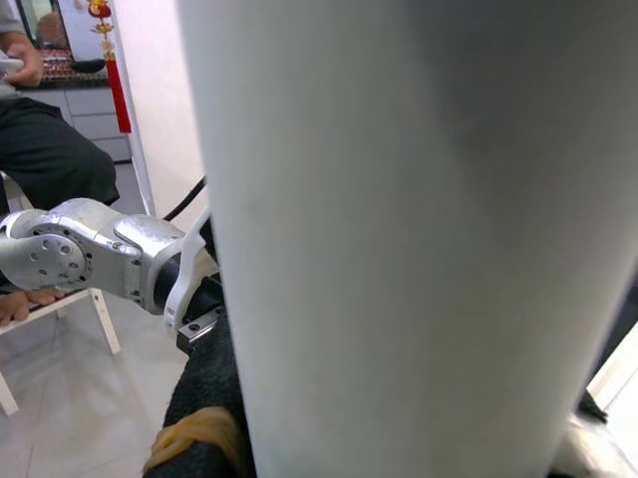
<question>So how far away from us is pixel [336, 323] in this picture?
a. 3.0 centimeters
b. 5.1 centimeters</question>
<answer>b</answer>
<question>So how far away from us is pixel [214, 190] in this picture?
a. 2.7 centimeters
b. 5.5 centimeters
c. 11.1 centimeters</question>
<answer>b</answer>
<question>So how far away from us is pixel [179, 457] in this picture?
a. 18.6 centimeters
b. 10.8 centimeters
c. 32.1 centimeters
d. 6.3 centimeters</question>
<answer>d</answer>
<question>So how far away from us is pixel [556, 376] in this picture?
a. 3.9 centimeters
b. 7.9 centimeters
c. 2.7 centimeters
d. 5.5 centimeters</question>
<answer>d</answer>
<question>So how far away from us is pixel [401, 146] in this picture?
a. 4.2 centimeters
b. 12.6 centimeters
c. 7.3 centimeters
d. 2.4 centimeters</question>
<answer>a</answer>
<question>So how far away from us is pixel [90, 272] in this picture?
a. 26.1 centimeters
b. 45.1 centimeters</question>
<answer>a</answer>
